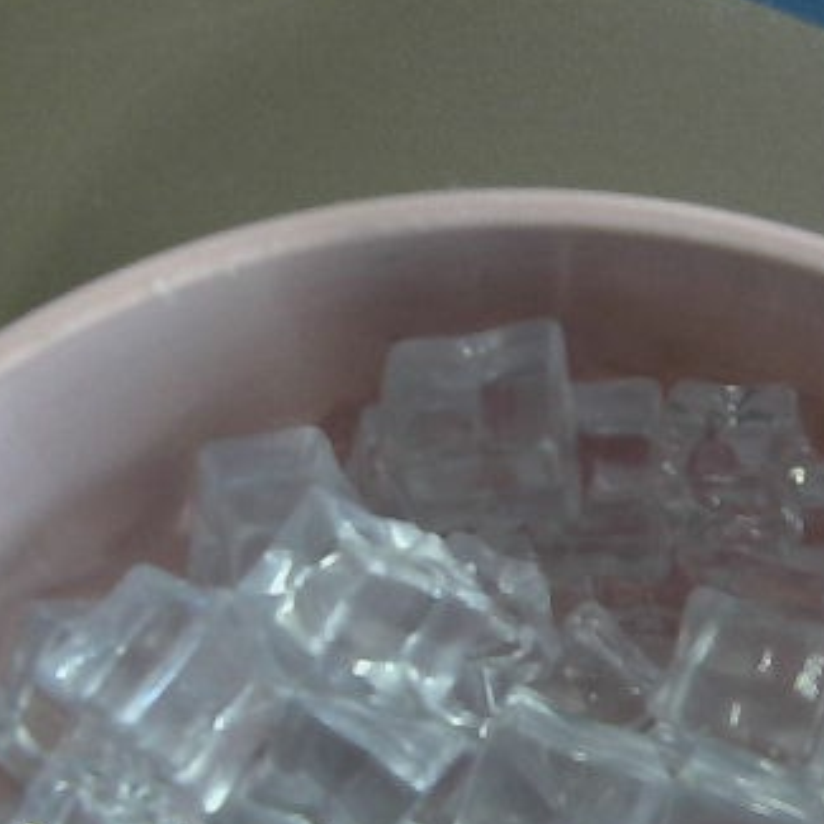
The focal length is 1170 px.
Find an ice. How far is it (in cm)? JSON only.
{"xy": [766, 680], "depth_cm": 17.0}
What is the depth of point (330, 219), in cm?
11.2
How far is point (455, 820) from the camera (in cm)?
15.8
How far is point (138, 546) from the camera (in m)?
0.17
